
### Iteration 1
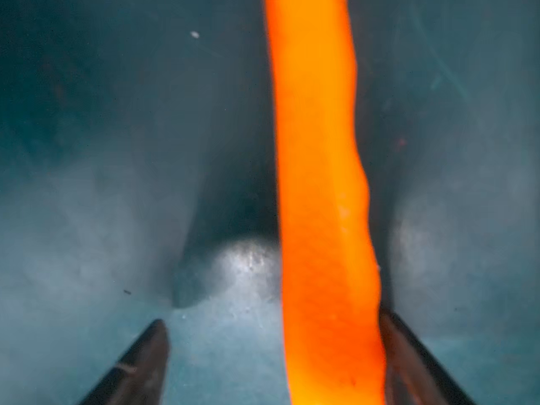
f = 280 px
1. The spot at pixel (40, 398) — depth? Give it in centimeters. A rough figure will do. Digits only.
14
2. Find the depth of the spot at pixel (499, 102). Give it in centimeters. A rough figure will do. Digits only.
7
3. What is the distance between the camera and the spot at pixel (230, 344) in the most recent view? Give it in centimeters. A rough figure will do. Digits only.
11

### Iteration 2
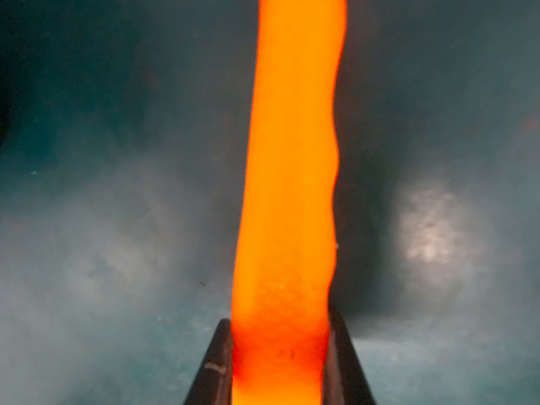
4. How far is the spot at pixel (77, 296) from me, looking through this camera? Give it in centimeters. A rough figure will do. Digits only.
13
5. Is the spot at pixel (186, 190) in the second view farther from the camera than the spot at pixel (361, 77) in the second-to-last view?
yes
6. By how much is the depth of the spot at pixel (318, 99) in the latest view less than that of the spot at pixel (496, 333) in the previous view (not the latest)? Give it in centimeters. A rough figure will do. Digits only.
3

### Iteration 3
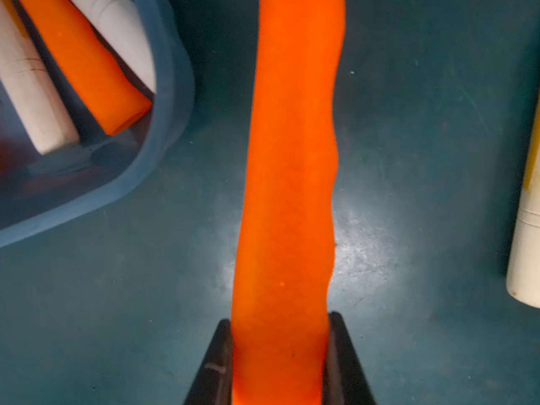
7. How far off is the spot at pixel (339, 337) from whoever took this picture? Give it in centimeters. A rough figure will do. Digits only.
8

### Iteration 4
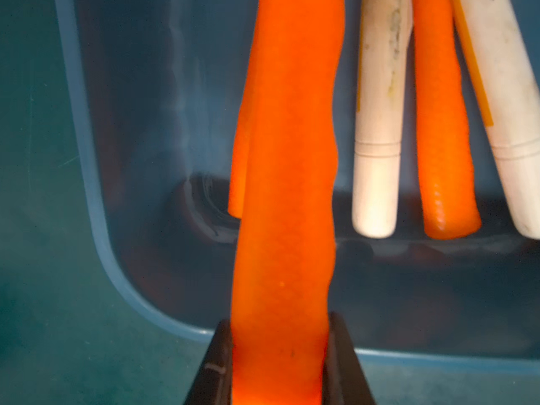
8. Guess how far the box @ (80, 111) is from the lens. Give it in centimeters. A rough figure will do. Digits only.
11
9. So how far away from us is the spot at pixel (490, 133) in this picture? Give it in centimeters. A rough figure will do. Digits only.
15

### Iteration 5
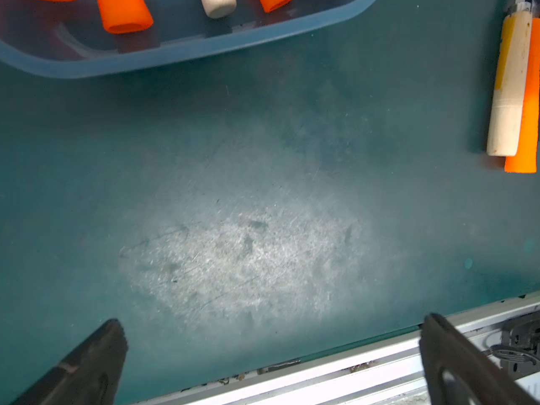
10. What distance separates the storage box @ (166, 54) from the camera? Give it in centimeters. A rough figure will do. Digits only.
15

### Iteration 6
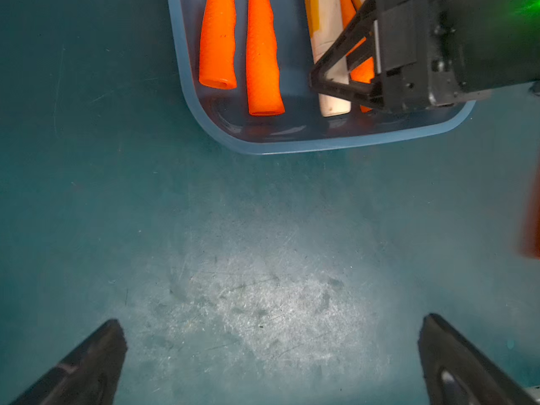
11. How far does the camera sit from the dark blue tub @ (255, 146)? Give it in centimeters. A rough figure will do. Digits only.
19
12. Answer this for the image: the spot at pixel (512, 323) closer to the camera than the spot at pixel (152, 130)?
no
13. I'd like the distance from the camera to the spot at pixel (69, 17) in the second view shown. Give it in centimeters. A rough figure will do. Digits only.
8
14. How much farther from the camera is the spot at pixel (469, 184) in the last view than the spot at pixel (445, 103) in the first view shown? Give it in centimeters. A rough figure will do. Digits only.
26
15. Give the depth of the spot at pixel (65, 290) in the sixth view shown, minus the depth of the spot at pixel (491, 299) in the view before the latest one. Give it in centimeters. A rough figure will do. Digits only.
-11
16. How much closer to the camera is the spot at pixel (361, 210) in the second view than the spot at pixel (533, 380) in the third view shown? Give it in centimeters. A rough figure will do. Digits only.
13
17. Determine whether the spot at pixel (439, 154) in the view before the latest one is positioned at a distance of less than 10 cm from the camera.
no
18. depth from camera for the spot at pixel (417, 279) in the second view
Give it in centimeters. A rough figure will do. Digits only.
9
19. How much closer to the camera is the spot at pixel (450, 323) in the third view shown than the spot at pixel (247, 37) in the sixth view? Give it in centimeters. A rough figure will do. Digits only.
5
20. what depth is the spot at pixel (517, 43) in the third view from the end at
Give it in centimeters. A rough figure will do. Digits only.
13
